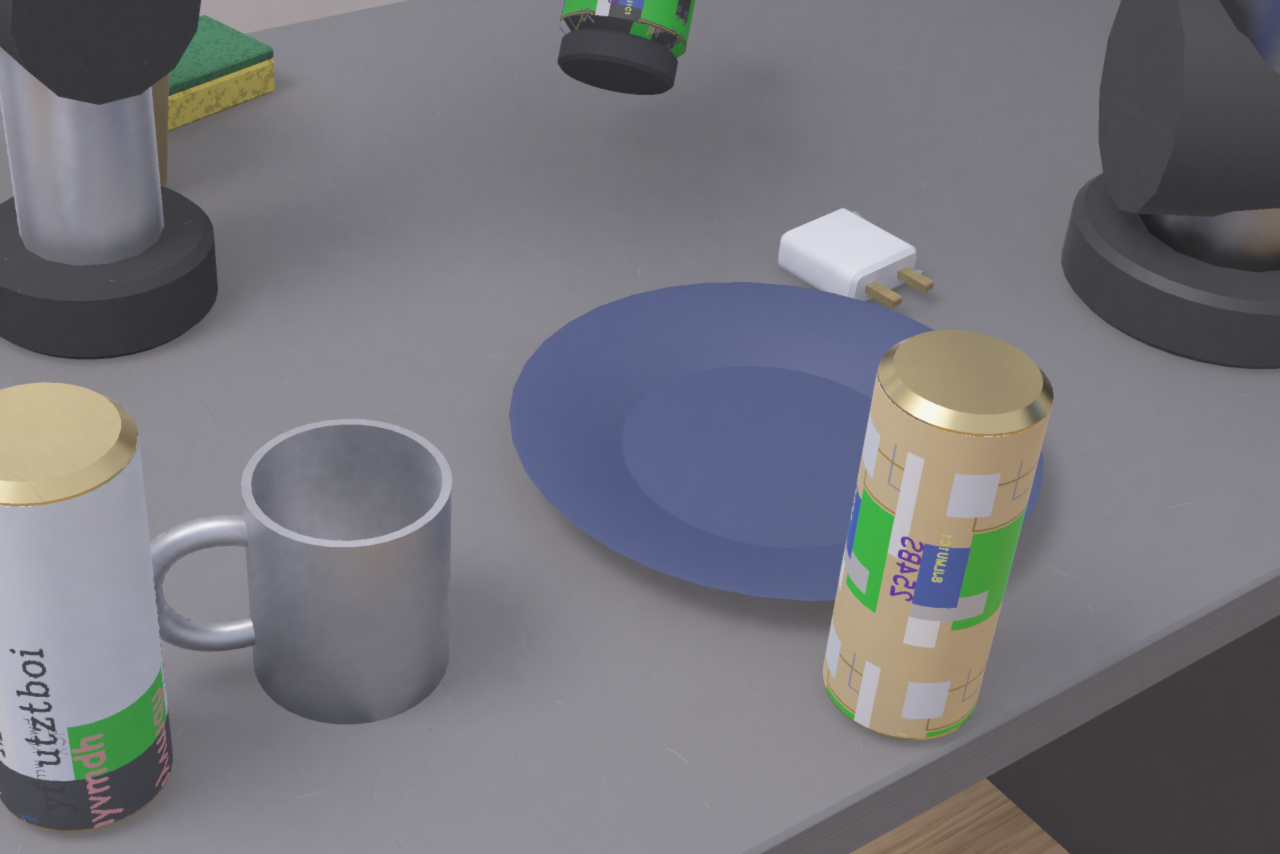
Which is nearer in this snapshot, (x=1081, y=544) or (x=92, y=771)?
(x=92, y=771)

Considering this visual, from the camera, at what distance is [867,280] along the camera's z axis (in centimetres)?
82.0

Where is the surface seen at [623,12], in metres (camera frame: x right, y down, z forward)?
(-0.008, -0.193, 0.849)

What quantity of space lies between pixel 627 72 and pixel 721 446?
0.228 m

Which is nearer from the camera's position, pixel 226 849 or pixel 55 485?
pixel 55 485

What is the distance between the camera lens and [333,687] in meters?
0.584

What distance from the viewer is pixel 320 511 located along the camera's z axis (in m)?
0.618

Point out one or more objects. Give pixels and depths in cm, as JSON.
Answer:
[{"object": "can", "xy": [933, 530], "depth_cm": 55.0}]

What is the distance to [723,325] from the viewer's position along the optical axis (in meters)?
0.785

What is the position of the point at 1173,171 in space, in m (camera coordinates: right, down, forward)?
(0.224, -0.107, 0.766)

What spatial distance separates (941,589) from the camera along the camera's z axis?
56.3 cm

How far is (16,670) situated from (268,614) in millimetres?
91

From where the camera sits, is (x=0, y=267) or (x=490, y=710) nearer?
(x=490, y=710)

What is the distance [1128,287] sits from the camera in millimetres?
810

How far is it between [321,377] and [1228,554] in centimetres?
36.8

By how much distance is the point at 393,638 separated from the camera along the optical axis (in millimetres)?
579

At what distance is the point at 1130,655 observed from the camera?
653mm

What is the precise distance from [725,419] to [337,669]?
0.223m
